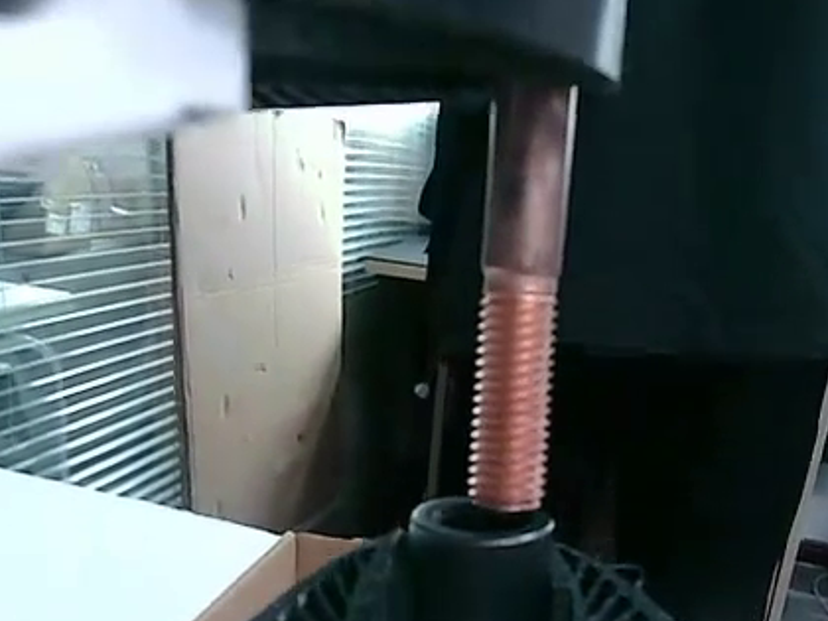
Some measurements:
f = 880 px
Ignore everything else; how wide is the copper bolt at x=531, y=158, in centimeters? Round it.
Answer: 1 centimeter
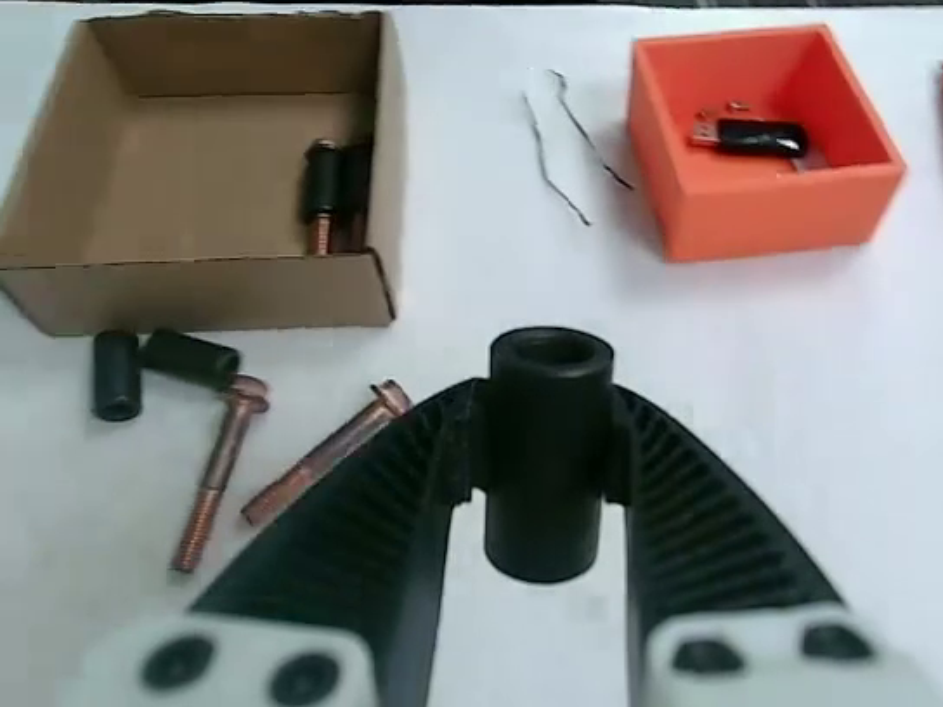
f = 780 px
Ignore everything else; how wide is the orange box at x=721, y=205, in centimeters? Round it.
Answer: 11 centimeters
